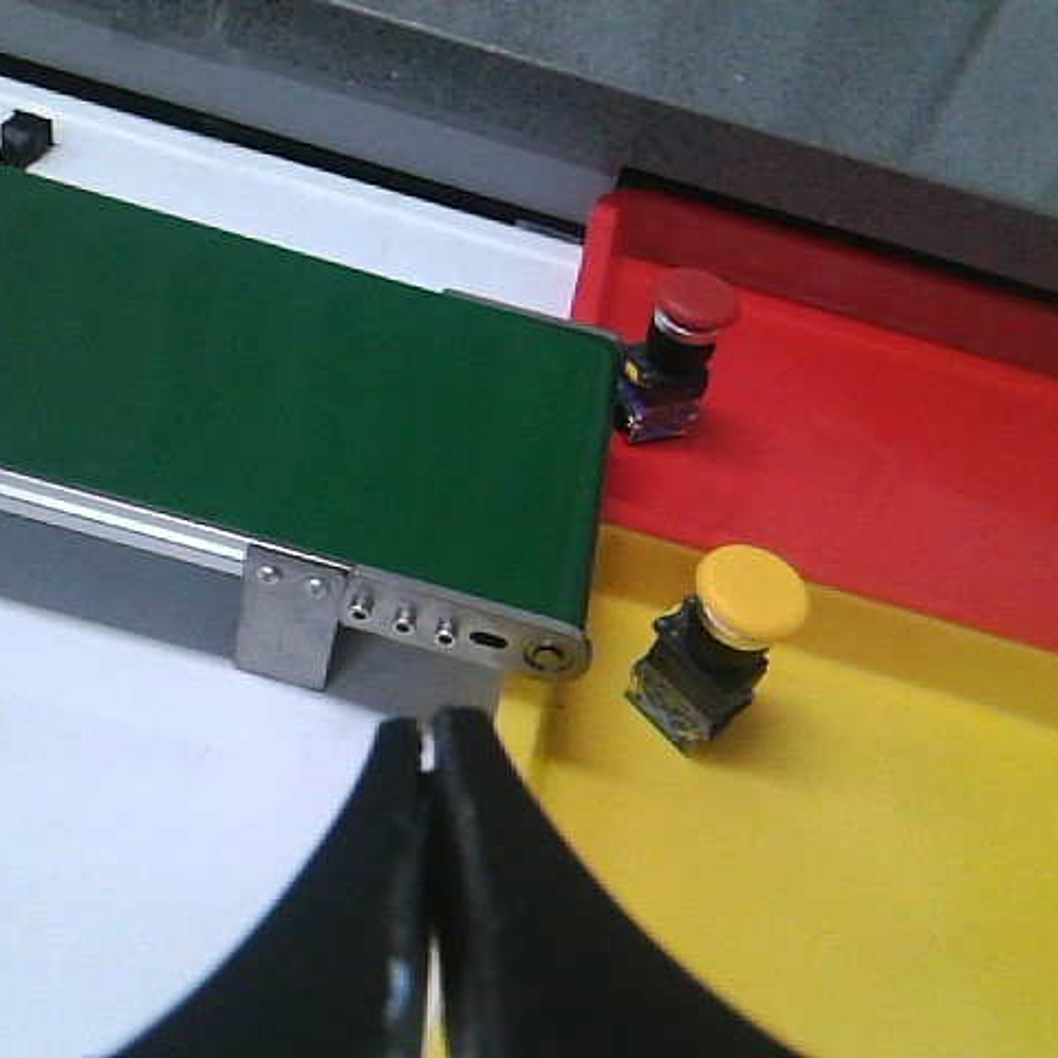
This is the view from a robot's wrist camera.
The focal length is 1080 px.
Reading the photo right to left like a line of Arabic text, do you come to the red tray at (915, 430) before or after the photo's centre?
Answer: Before
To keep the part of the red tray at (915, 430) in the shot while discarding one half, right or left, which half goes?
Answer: Left
